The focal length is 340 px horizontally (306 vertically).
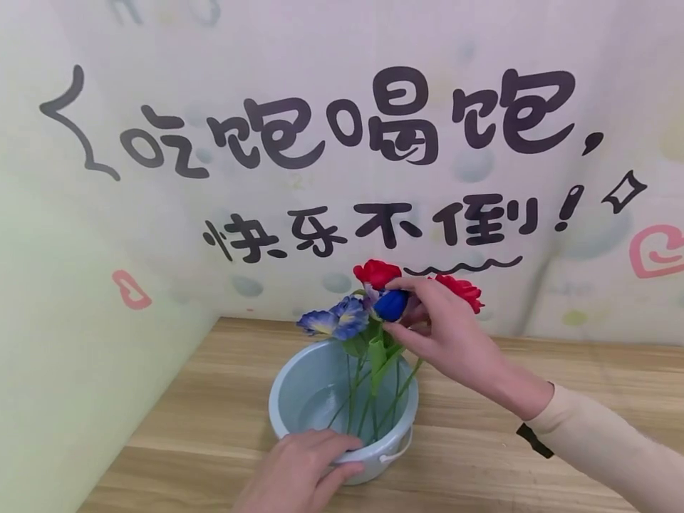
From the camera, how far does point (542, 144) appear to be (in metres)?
0.410

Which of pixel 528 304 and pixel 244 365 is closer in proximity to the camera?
pixel 528 304

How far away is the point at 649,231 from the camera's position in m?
0.490

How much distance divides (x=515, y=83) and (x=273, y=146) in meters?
0.322

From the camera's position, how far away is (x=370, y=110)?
443 millimetres

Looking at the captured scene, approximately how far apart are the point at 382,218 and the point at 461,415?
391 millimetres

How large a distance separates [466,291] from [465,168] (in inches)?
7.61

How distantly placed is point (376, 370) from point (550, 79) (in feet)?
1.416

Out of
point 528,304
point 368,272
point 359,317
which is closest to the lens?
point 359,317

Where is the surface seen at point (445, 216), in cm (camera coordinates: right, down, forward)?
(16.1, -6.9, 51.5)

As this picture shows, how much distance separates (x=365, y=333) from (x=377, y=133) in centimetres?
31.2

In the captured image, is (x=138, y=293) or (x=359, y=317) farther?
(x=138, y=293)

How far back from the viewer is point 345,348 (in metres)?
0.508

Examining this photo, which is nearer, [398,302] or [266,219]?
[398,302]

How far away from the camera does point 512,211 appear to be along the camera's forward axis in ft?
1.580

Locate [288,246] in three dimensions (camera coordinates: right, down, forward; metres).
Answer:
(-0.092, -0.020, 0.614)

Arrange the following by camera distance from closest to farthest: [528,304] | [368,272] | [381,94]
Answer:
1. [381,94]
2. [368,272]
3. [528,304]

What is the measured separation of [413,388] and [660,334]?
1.825 feet

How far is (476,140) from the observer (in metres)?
0.428

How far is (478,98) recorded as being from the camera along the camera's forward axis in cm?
39.7

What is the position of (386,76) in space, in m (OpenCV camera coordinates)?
(0.055, -0.243, 0.413)

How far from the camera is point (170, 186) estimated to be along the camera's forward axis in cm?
57.6

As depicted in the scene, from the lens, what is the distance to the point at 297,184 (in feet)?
1.723
